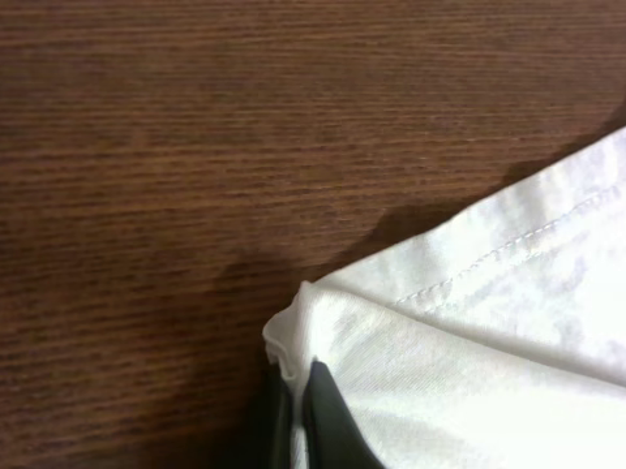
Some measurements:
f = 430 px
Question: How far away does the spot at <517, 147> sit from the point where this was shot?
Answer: 126 millimeters

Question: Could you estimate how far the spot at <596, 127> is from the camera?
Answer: 134 millimeters

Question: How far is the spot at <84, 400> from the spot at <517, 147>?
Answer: 131 millimeters

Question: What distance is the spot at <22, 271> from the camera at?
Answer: 90 millimeters

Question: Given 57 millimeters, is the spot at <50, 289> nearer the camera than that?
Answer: No

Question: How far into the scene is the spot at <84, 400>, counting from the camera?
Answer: 92 millimeters

